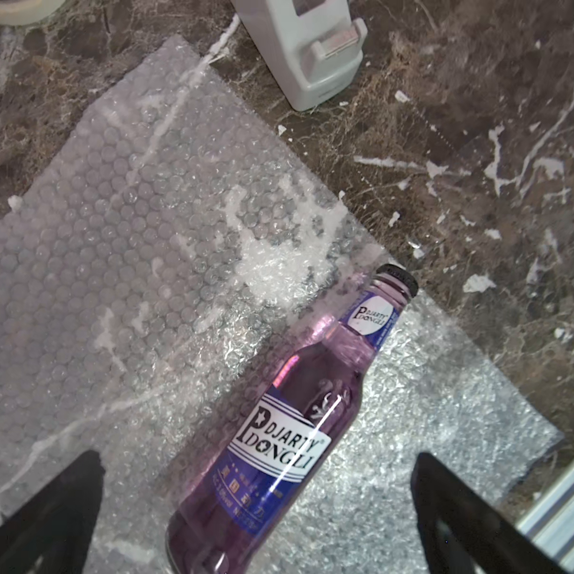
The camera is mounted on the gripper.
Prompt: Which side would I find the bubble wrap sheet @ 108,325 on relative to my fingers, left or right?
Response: left

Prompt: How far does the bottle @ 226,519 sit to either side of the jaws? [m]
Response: left: 0.016 m

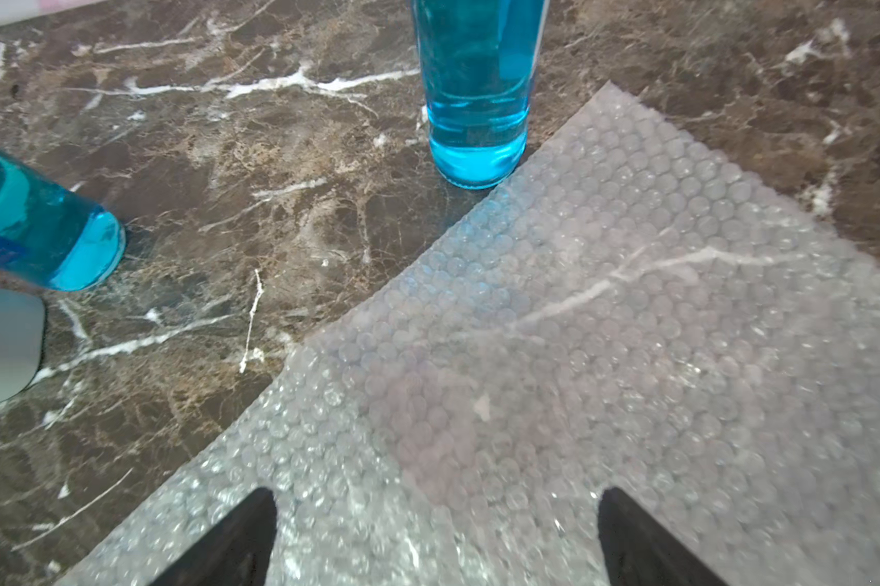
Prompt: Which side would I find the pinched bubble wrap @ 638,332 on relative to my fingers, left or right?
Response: right

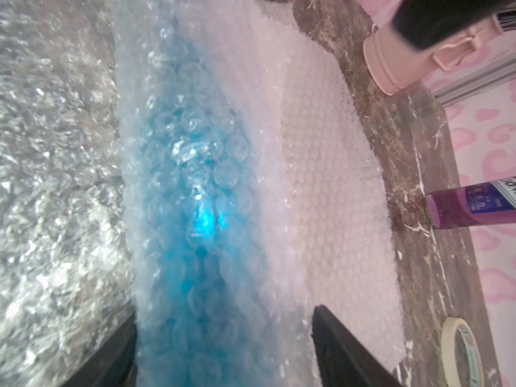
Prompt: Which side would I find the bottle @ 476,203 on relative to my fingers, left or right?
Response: right

